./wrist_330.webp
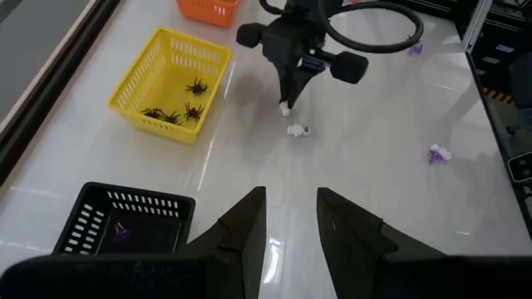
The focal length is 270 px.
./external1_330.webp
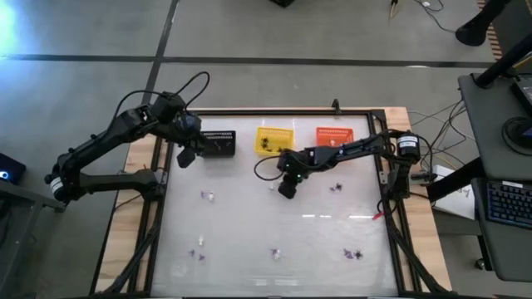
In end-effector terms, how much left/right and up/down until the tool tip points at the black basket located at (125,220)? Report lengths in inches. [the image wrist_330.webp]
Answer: Left: 6.8 inches, down: 4.8 inches.
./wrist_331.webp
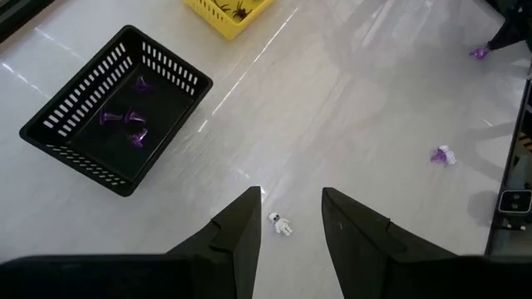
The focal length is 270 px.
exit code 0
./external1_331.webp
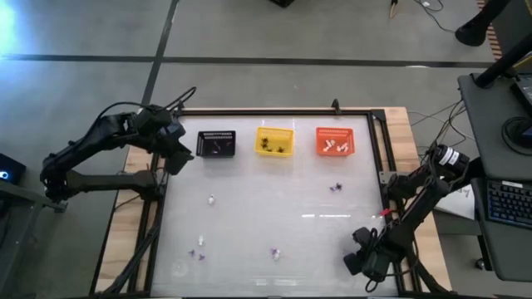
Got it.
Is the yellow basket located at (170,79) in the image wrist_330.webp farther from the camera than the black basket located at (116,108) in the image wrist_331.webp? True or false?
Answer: True.
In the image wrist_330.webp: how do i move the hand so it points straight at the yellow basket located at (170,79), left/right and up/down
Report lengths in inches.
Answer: Left: 6.2 inches, up: 0.8 inches.
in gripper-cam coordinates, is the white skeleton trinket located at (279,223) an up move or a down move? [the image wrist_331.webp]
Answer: Down.
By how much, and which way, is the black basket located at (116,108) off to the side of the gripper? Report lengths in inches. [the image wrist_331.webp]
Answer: Left: 7.5 inches.
